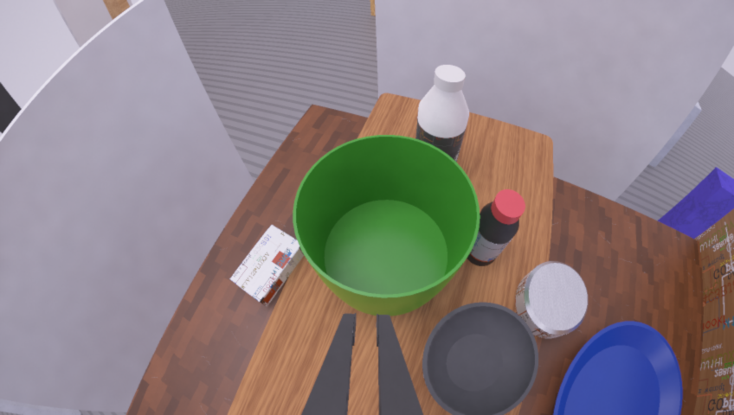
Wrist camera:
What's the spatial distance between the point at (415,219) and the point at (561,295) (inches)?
Approx. 7.6 in.
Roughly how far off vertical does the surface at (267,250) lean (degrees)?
Approx. 90°.
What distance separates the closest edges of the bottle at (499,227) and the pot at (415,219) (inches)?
Approx. 0.5 in.
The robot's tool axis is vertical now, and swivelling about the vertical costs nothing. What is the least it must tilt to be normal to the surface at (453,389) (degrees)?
Approx. 32°.
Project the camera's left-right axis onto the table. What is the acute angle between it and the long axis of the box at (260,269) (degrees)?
Approx. 59°.
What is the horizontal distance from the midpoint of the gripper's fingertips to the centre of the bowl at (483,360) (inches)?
Approx. 4.2 in.
